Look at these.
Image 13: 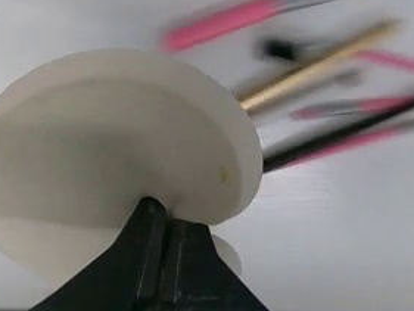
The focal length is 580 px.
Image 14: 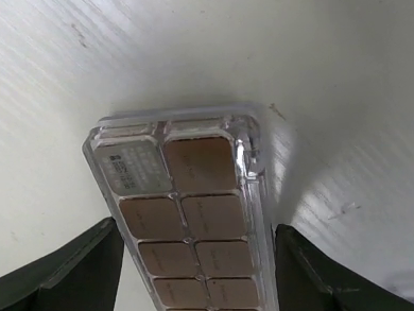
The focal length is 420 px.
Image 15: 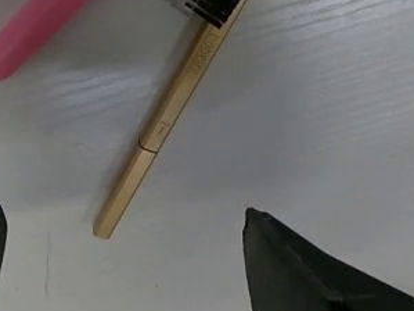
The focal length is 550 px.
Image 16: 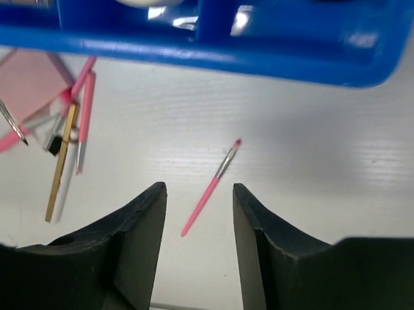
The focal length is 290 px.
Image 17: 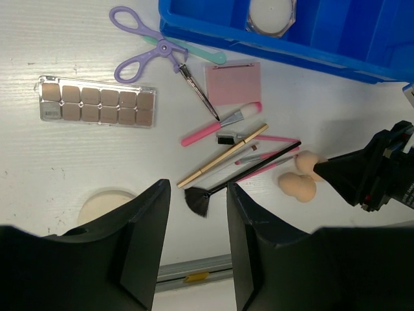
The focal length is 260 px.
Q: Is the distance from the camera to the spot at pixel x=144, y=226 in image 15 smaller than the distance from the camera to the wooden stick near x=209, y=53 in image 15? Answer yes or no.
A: No.
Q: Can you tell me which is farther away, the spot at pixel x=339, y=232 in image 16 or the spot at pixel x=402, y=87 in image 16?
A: Looks like the spot at pixel x=339, y=232 in image 16.
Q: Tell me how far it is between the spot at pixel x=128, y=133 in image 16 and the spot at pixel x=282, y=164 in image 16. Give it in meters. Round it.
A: I'd say 0.14 meters.
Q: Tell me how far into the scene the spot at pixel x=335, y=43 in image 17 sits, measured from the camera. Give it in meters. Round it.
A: 0.36 meters from the camera.
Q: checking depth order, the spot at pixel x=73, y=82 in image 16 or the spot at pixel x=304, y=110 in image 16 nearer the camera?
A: That's the spot at pixel x=304, y=110 in image 16.
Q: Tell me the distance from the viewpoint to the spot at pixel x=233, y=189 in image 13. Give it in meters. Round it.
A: About 0.14 meters.
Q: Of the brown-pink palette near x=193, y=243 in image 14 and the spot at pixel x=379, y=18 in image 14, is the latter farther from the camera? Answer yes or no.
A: No.
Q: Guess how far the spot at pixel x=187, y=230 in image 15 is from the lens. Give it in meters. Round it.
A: That's 0.20 meters.
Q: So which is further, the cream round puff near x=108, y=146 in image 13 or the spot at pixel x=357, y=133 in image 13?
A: The spot at pixel x=357, y=133 in image 13 is more distant.
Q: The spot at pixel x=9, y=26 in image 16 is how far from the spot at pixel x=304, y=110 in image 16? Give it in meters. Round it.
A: approx 0.19 meters
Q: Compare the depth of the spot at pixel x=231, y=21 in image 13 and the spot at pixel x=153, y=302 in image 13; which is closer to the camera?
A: The closer one is the spot at pixel x=153, y=302 in image 13.
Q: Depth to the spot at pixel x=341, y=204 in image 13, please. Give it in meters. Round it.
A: Somewhere near 0.35 meters.
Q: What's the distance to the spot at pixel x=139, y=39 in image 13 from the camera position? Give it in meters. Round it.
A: Roughly 0.28 meters from the viewpoint.
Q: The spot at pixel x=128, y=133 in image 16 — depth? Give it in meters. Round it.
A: Somewhere near 0.26 meters.
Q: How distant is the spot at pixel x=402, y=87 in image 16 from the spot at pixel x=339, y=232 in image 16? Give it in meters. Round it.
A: Around 0.13 meters.
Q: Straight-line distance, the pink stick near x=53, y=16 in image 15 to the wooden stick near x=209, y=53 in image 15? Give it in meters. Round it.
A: Looks like 0.05 meters.
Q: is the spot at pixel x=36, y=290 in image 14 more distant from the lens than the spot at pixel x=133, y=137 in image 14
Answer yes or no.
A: No.
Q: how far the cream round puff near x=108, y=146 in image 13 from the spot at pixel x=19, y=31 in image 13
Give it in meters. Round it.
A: I'd say 0.16 meters.
